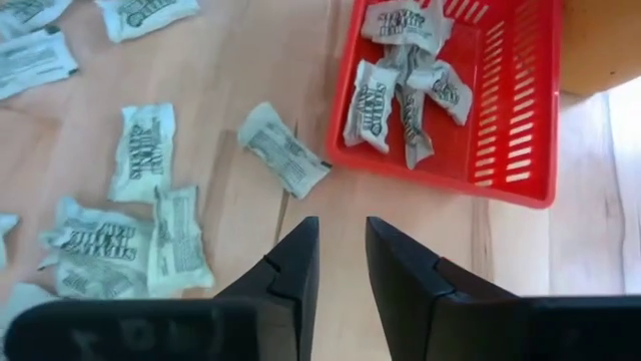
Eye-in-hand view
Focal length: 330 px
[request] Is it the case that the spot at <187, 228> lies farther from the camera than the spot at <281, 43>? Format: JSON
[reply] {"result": false}
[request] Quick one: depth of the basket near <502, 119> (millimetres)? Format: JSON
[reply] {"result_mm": 195}
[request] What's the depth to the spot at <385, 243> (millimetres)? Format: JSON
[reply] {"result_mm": 85}
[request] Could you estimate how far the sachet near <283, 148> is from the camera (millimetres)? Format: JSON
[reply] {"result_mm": 190}
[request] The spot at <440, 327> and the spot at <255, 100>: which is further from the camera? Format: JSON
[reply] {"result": "spot at <255, 100>"}
